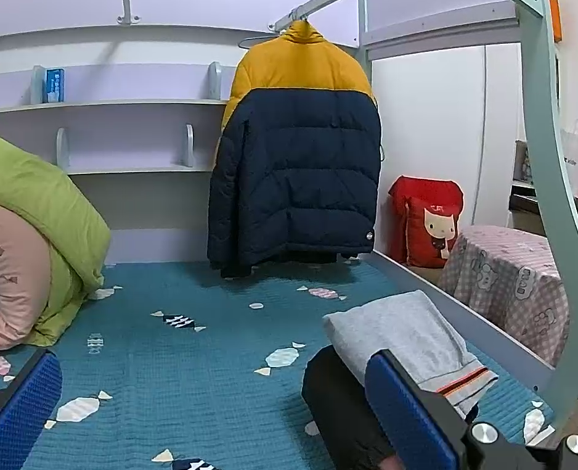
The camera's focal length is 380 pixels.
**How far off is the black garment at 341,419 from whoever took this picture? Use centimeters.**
57.2 centimeters

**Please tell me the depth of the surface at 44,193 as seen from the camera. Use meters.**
0.899 meters

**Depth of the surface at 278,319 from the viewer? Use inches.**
44.9 inches

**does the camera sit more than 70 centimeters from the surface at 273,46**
Yes

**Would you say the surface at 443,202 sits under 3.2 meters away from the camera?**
Yes

